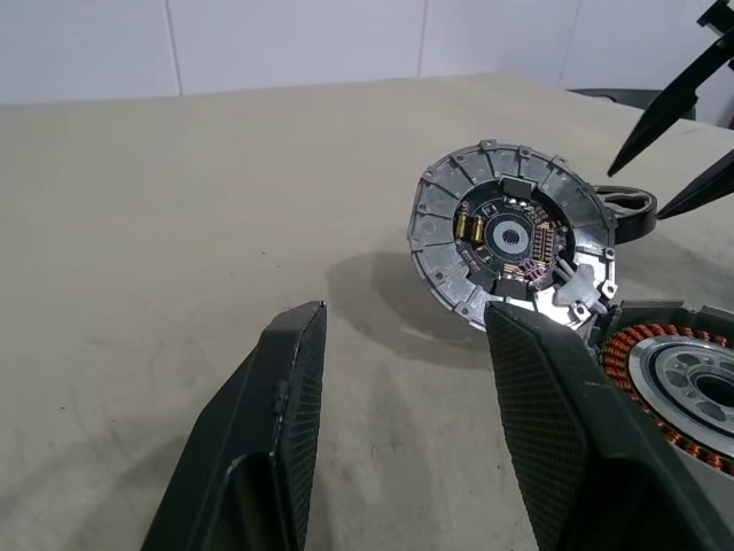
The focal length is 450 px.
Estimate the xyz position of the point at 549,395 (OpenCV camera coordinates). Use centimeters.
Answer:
(2.9, 1.8, 7.0)

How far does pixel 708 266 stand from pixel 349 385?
23.8 centimetres

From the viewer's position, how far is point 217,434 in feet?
0.21

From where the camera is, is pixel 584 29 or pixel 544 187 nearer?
pixel 544 187

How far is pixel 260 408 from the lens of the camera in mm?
65

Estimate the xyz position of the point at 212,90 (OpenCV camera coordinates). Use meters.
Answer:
(-0.187, -0.230, 0.549)

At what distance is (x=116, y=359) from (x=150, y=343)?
0.58 inches

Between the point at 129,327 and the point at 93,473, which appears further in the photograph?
the point at 129,327

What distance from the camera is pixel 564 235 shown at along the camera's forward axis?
19.1cm

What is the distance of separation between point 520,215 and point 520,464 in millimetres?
130

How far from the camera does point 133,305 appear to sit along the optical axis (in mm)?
213

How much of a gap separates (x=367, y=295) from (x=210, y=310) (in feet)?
0.25

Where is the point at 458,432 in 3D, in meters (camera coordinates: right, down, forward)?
(0.034, 0.057, 0.166)

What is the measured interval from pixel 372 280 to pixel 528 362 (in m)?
0.17

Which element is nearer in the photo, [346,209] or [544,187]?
[544,187]

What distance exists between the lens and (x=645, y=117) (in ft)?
0.85

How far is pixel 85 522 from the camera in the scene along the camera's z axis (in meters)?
0.13

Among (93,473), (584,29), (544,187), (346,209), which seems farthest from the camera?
(584,29)

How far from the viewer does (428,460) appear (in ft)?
0.51

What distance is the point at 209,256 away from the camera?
0.25 meters

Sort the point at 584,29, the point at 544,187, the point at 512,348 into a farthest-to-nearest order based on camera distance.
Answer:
the point at 584,29 → the point at 544,187 → the point at 512,348

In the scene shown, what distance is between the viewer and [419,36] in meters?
0.69

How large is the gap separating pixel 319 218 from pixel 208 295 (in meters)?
0.10
